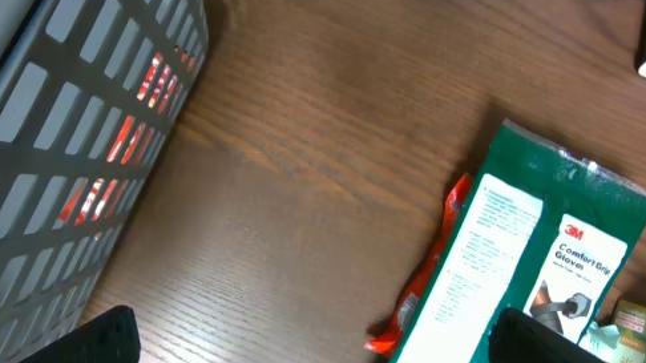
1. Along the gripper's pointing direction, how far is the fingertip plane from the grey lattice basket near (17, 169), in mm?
64 millimetres.
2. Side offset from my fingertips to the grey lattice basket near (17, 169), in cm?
Left by 10.1 centimetres.
